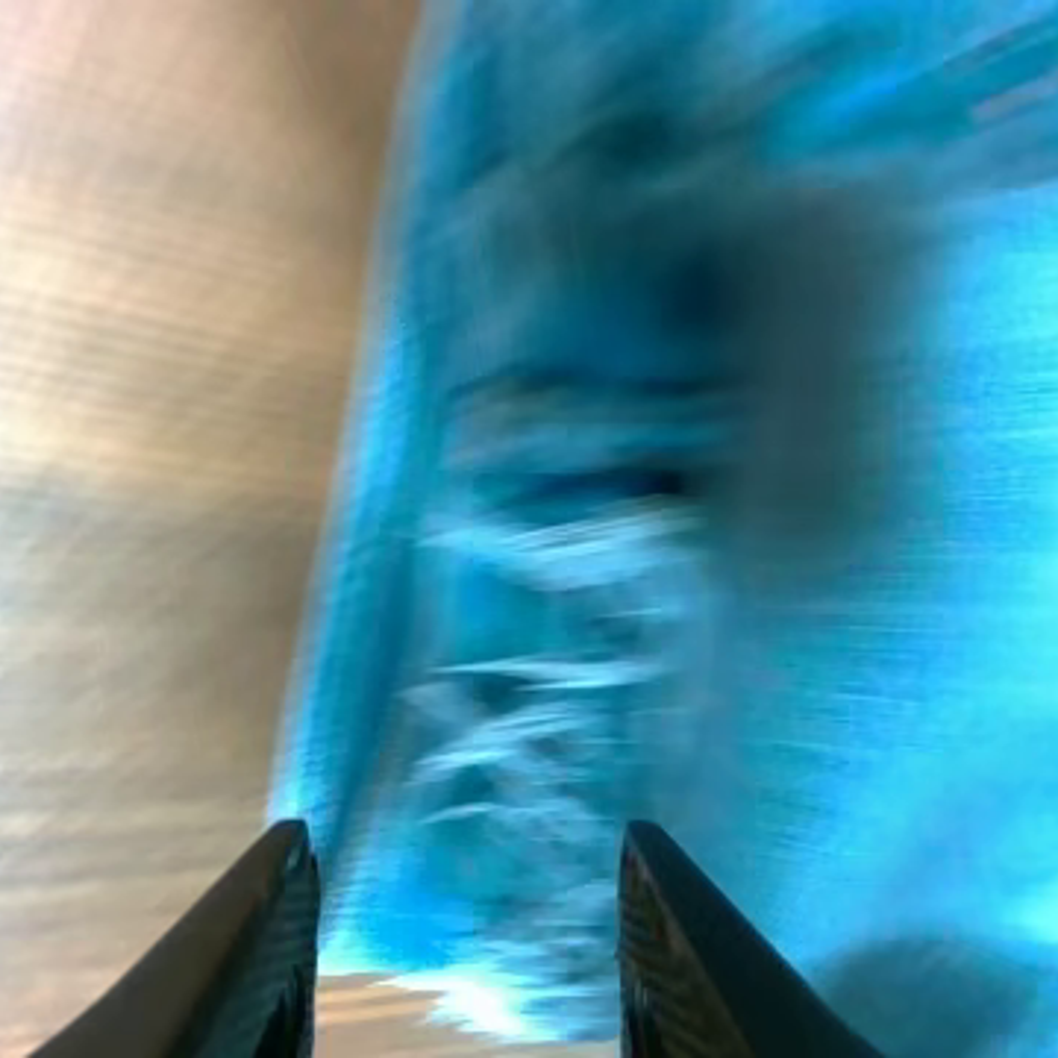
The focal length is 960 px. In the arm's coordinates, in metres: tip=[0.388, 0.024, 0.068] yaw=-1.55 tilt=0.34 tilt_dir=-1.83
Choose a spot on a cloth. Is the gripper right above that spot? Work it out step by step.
Cloth: at (874, 474)
Where the gripper would land: (315, 491)
Error right in the picture ≈ 0.110 m
Error up in the picture ≈ -0.010 m
Picture right, in the arm's axes = (cos(yaw), sin(yaw)) = (cos(-1.55), sin(-1.55)) = (0.021, -1.000)
Picture up, in the arm's axes = (-sin(yaw), cos(yaw)) = (1.000, 0.021)
Move = error right × picture right + error up × picture up = 0.110 × (0.021, -1.000) + (-0.010) × (1.000, 0.021) = (-0.008, -0.110) m
Target = tip + move = (0.388, 0.024) + (-0.008, -0.110) = (0.380, -0.086) m
Length of the move = √((-0.008)² + (-0.110)²) = 0.110 m
Lined up (within 0.02 m)? 0.110 ≥ 0.02, so no
